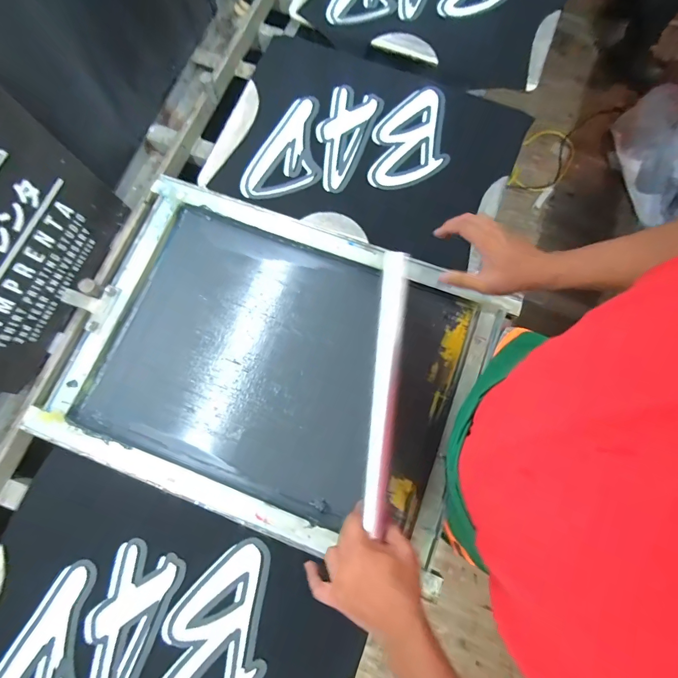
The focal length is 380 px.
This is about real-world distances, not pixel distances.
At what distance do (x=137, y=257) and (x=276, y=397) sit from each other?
0.346 meters

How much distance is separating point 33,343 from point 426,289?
0.672 metres

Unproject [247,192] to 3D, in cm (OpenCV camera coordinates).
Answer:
(-17.5, -28.0, 72.7)

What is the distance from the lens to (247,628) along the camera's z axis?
0.570 m

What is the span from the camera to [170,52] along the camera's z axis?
2.535 ft

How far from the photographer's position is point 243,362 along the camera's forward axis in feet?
2.091

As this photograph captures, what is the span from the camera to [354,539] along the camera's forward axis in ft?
1.419

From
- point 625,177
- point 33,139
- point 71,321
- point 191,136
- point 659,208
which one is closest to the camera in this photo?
point 33,139

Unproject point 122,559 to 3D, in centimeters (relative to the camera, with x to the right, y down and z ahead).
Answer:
(-32.7, 33.3, 57.5)

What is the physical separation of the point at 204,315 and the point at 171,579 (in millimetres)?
412

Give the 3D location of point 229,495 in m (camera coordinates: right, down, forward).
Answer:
(-0.165, 0.235, 0.573)

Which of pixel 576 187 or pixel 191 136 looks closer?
pixel 191 136

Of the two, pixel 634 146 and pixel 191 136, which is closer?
pixel 191 136

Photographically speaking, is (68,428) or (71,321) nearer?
(68,428)

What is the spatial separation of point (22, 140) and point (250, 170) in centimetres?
34.2

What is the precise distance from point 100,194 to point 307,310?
0.413 m

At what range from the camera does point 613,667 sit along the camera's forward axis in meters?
0.194

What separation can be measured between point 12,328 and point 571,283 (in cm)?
81.3

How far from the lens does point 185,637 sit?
0.559 metres

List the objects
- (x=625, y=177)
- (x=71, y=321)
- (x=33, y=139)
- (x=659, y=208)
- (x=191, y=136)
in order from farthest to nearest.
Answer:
1. (x=625, y=177)
2. (x=659, y=208)
3. (x=191, y=136)
4. (x=71, y=321)
5. (x=33, y=139)

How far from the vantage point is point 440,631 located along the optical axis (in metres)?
1.247

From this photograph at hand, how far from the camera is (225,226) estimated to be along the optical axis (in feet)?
2.244

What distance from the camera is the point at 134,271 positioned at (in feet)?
2.149
